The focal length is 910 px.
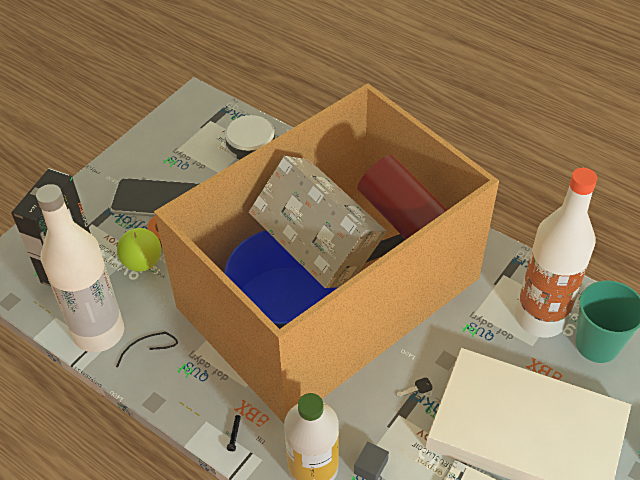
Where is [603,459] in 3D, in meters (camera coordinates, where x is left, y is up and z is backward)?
(-0.362, -0.281, -1.169)

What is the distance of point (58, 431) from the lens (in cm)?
212.6

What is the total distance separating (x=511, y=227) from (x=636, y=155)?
480mm

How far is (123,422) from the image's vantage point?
213.9cm

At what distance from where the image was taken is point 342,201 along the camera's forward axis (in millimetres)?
1236

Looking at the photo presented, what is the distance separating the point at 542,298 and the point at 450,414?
20.7 centimetres

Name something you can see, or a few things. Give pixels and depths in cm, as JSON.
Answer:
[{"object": "can", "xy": [248, 135], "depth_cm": 154.8}, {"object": "cup", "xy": [608, 314], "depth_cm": 131.1}]

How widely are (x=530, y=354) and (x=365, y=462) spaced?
301 millimetres

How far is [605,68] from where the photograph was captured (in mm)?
2903

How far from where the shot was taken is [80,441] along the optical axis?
210.9 cm

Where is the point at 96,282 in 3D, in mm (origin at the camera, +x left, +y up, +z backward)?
(297, -56, -1216)

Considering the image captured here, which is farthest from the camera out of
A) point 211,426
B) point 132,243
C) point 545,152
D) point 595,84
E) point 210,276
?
point 595,84

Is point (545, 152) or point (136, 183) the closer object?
point (136, 183)

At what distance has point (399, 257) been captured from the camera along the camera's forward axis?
1.161m

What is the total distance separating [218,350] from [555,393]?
472 millimetres

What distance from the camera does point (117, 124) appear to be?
2.770m

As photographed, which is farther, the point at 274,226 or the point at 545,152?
the point at 545,152

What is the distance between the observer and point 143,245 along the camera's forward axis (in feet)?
4.498
